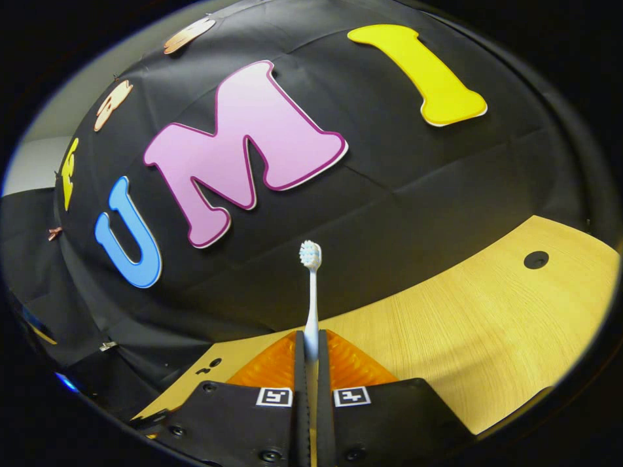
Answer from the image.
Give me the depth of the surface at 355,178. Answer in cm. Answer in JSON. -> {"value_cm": 31.5}
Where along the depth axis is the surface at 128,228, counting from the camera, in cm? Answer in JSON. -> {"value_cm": 39.7}
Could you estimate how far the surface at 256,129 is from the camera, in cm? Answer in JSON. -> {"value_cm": 30.0}
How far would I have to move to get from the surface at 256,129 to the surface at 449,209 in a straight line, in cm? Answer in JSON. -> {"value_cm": 36.6}
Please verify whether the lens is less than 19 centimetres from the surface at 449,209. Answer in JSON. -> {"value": false}
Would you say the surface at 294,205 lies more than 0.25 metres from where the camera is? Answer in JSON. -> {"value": true}
